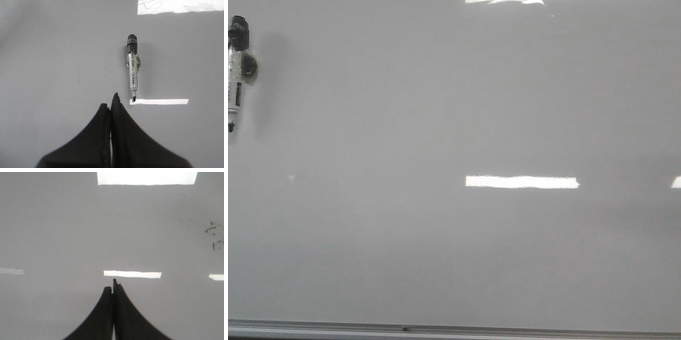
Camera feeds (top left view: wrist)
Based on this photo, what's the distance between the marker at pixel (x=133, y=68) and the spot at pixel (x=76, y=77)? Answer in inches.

4.8 inches

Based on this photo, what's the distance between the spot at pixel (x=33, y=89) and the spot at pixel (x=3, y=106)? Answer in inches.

2.7 inches

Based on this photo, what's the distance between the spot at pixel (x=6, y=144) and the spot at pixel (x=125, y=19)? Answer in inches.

14.0 inches

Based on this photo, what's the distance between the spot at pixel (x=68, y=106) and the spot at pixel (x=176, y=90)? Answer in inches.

8.7 inches

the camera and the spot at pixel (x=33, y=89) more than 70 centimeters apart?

no

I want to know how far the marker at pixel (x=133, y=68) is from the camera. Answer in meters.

0.344 meters

